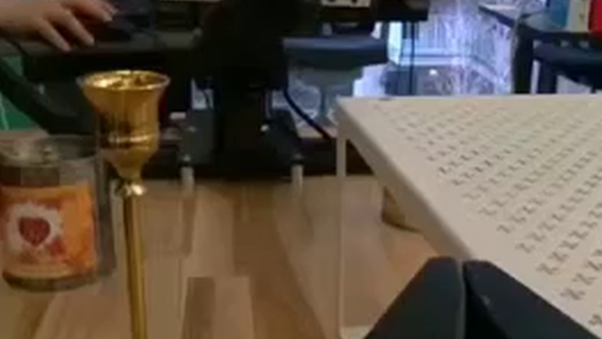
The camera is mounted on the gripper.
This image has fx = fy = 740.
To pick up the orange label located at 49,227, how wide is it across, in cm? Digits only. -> 6.0
